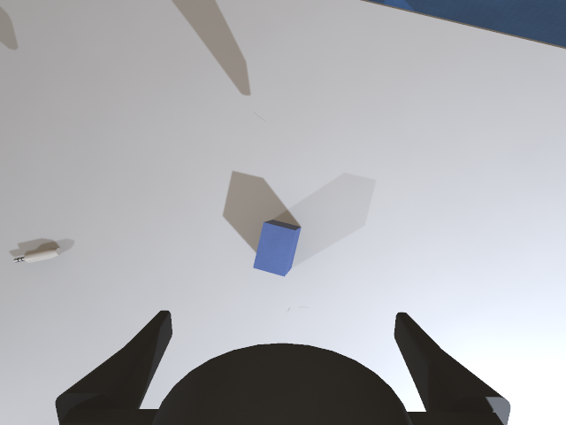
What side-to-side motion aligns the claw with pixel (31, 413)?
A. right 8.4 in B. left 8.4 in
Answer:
B. left 8.4 in
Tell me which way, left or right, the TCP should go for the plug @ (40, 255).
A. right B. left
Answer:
B. left
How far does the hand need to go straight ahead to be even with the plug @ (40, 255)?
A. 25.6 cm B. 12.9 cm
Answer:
B. 12.9 cm
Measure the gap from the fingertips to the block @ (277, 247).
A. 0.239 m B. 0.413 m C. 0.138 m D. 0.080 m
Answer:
D. 0.080 m
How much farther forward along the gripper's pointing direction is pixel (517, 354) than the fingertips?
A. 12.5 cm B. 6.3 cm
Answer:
B. 6.3 cm
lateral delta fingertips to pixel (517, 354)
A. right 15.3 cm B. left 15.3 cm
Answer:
A. right 15.3 cm
